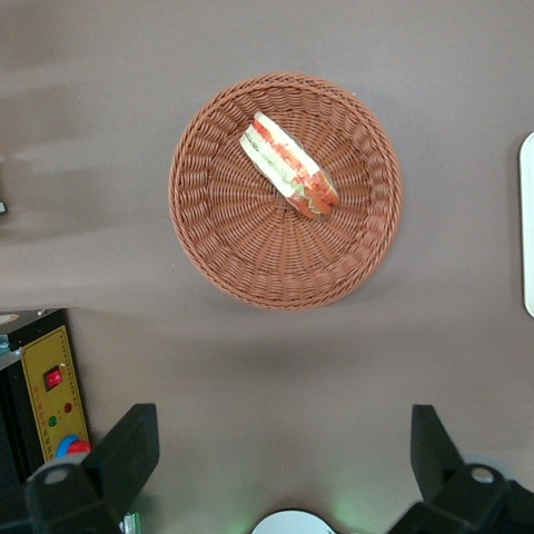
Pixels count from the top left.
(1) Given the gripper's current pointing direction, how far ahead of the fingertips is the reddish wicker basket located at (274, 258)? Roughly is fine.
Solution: Roughly 44 centimetres.
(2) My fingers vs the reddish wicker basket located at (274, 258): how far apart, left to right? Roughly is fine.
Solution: Left: 5 centimetres.
